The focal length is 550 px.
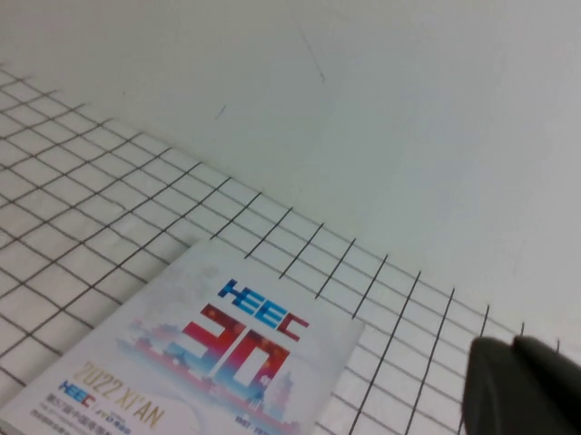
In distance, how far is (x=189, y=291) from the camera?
0.570 metres

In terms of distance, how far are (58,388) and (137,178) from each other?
0.322 meters

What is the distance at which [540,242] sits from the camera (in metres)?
0.647

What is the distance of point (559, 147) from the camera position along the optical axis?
0.573m

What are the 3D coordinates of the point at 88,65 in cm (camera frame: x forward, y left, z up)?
(76.3, 27.5, 22.5)

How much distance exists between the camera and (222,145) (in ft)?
2.459

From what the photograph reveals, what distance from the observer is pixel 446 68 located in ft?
1.877

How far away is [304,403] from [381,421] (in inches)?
3.35

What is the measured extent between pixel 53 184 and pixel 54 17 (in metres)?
0.251

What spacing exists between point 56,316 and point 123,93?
0.369m

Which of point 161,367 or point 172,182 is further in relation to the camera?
point 172,182

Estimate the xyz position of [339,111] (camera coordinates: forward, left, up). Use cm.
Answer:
(65.0, -5.9, 13.9)

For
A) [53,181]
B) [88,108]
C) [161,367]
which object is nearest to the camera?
[161,367]

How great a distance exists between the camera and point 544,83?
542 mm

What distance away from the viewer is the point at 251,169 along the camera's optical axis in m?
0.753

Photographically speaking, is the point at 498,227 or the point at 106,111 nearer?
the point at 498,227

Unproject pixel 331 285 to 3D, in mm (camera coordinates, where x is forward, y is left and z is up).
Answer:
(665, -52, -67)

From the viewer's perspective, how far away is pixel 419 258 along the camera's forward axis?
72.7 cm

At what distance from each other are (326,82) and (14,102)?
0.423 metres

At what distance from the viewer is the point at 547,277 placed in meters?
0.671

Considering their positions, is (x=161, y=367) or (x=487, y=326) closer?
(x=161, y=367)

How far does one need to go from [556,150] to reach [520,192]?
6.3cm

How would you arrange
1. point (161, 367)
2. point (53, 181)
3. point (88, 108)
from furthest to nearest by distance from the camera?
1. point (88, 108)
2. point (53, 181)
3. point (161, 367)
